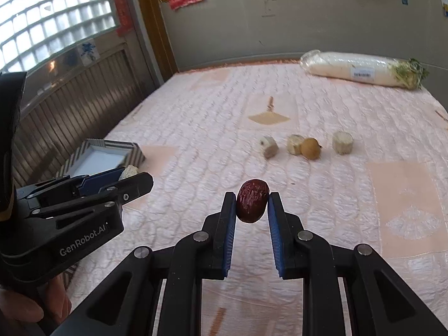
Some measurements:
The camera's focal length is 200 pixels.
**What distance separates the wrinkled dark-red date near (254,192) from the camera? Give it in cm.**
11.4

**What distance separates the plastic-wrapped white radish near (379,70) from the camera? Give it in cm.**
34.2

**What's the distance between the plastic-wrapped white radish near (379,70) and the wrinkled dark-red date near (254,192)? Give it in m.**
0.425

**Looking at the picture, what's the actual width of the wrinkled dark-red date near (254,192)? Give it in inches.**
0.7

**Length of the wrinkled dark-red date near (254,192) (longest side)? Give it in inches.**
1.1

